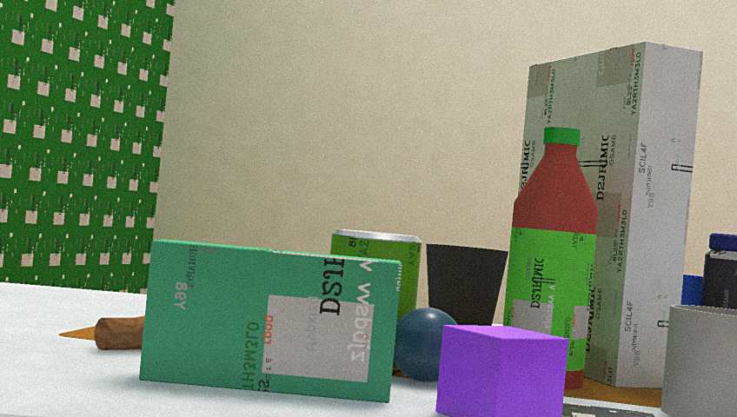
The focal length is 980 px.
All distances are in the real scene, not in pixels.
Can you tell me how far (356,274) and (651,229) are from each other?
29.6cm

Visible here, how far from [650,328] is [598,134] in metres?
0.176

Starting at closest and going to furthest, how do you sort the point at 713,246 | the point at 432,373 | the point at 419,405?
the point at 419,405, the point at 432,373, the point at 713,246

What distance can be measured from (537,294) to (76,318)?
17.65 inches

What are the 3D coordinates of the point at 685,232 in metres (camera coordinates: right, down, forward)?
(0.269, 0.020, 0.831)

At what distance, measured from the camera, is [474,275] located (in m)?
1.011

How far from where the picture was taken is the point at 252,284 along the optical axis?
2.146ft

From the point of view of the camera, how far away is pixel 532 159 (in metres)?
0.966

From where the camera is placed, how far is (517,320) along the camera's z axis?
78.5 centimetres

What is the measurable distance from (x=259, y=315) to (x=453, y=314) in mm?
400

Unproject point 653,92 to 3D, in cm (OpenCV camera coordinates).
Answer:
(23.8, -9.7, 81.6)

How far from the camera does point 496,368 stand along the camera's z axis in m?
0.594

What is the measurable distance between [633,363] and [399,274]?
271mm

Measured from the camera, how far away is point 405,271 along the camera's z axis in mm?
775

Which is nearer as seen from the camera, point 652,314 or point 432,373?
point 432,373

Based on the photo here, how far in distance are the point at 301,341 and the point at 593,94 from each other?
0.384 meters

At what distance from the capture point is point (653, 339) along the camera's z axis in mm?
822

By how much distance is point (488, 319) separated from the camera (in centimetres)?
102.8

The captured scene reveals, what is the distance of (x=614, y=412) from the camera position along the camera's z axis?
0.693 meters

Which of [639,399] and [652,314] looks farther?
[652,314]

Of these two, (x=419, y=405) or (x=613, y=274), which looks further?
(x=613, y=274)

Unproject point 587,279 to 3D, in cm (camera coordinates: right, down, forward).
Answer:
(17.6, 5.7, 78.6)

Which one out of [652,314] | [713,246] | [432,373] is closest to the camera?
[432,373]
